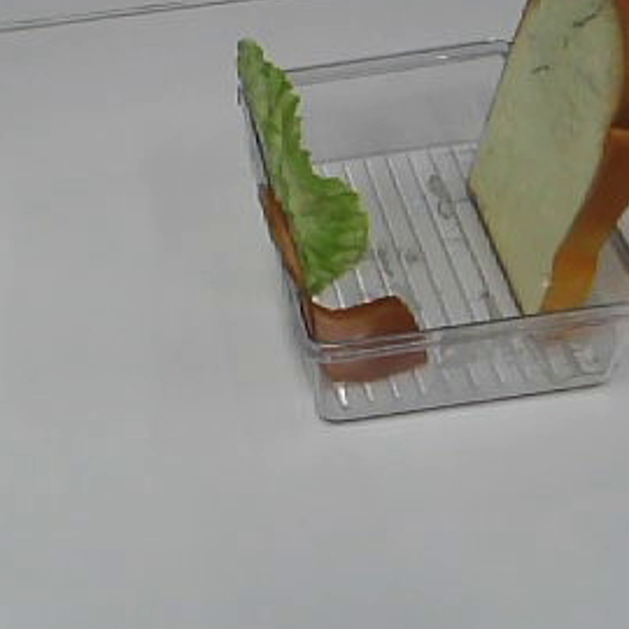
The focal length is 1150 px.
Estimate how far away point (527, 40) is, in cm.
48.2
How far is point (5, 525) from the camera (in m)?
0.45
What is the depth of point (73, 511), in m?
0.45
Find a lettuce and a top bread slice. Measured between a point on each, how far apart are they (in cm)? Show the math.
Lettuce: at (327, 213), depth ≈ 47.0 cm
Top bread slice: at (560, 161), depth ≈ 45.6 cm
Gap in the image plane ≈ 9.2 cm
Depth gap = 47.0 - 45.6 = 1.4 cm
Total distance = √(gap in the image plane² + depth gap²) = √(9.2² + 1.4²) = 9.3 cm
